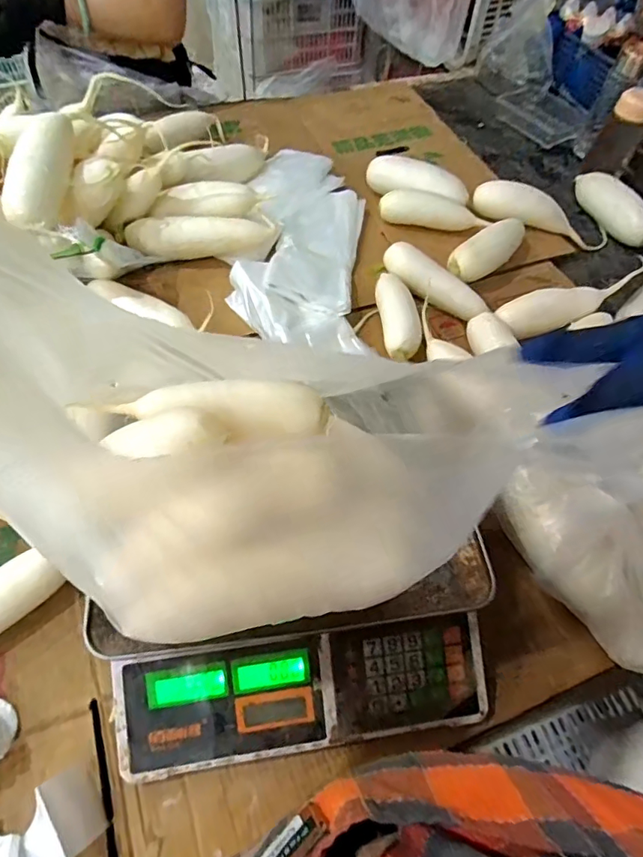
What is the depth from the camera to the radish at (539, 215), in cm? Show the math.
Opposite edges: (472, 195), (607, 238)
Physical span parallel to the image plane ≈ 24.2 cm
Span in the image = √((607 - 472)² + (238 - 195)²) = 142 px
Focal length ≈ 480 px
Distance = focal length · physical span / span in the image = 480 · 24.2 / 142 = 81.8 cm
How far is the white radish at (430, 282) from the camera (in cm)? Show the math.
Opposite edges: (386, 250), (477, 315)
Physical span parallel to the image plane ≈ 16.2 cm
Span in the image = √((477 - 386)² + (315 - 250)²) = 112 px
Distance = focal length · physical span / span in the image = 480 · 16.2 / 112 = 69.4 cm
